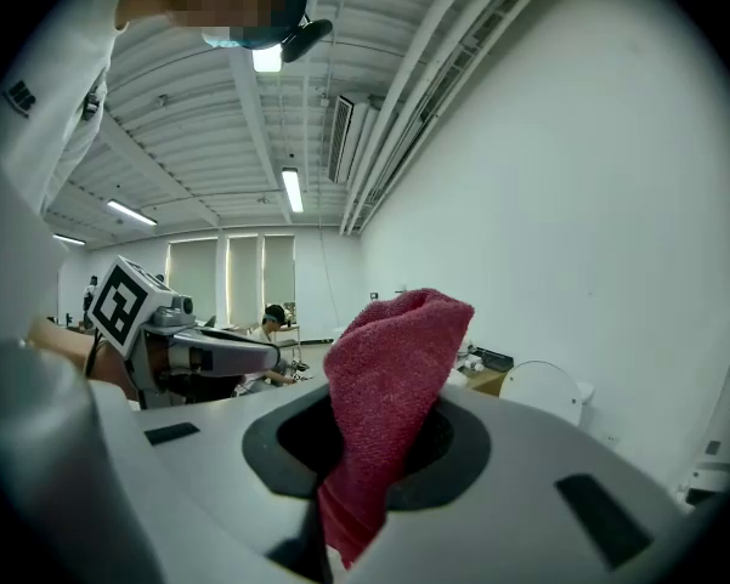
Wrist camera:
shallower of point x=264, y=185 and point x=299, y=146	point x=299, y=146
point x=260, y=142 distance to camera (metres)	1.5
range point x=264, y=185 to point x=299, y=146 (metres)	1.1
distance between point x=423, y=368 and point x=226, y=177 (metres)	3.5
